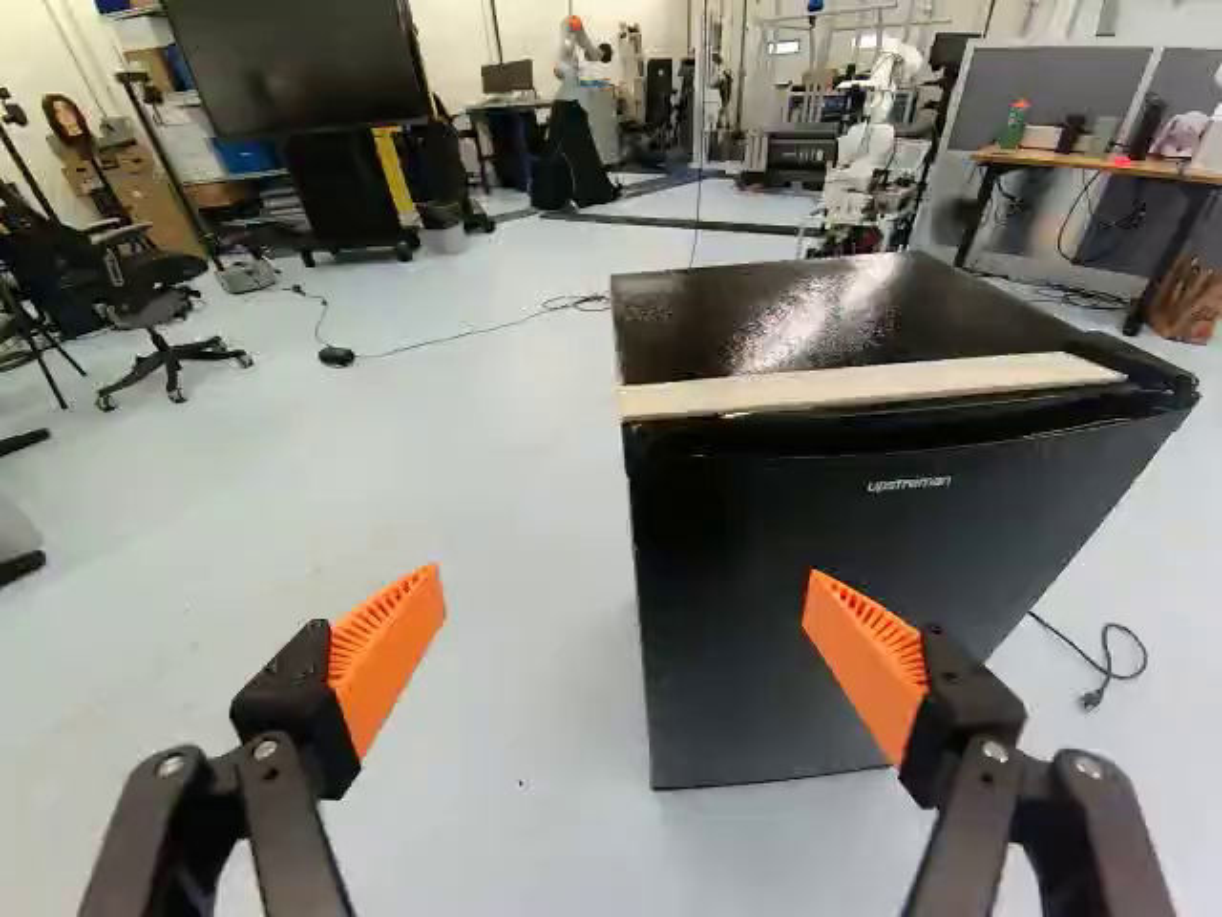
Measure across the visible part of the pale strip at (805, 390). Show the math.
Physical size ~ 43.2 cm
Edges: (618, 405), (1106, 367)
Size in pixels = sqrt((1106 - 618)**2 + (405 - 367)**2) = 489 px
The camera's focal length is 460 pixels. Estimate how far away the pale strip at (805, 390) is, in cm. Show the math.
Depth = focal length * physical size / size in pixels = 460 * 43.2 / 489 = 40.6 cm
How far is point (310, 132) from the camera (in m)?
3.18
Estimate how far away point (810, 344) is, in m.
0.46
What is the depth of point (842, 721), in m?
0.70
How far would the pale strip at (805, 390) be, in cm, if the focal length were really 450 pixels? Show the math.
Depth = focal length * physical size / size in pixels = 450 * 43.2 / 489 = 39.8 cm
